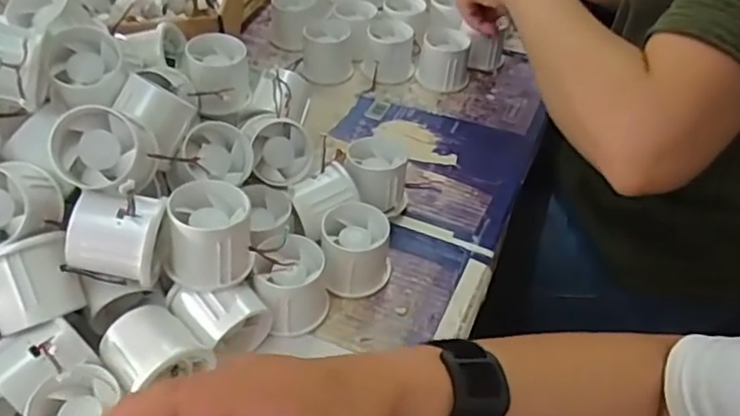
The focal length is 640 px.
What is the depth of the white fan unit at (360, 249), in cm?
49.1
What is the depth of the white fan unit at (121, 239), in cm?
40.5
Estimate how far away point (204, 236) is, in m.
0.394
